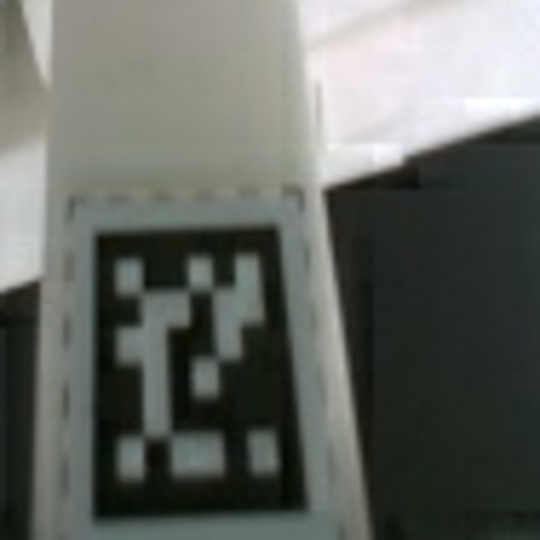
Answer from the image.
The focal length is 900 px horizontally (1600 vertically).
**Question:** Is the camera more than 40 cm away from the spot at (473, 180)? Answer in JSON.
**Answer:** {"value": false}

**Question:** Does the spot at (2, 129) appear deeper in the image than the spot at (537, 244)? Answer in JSON.
**Answer:** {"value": false}

**Question:** Less than 40 cm from the camera: is that where the spot at (364, 60) is? Answer in JSON.
**Answer:** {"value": true}

**Question:** Do you think the spot at (106, 31) or the spot at (405, 479) is closer to the camera? Answer in JSON.
**Answer:** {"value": "spot at (106, 31)"}

**Question:** The spot at (8, 261) from the spot at (537, 244), distance, in cm? Answer in JSON.
**Answer:** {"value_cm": 13.3}

**Question:** Give me the range from the camera to the spot at (8, 261). I need it in cm. Answer in JSON.
**Answer:** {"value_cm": 17.1}

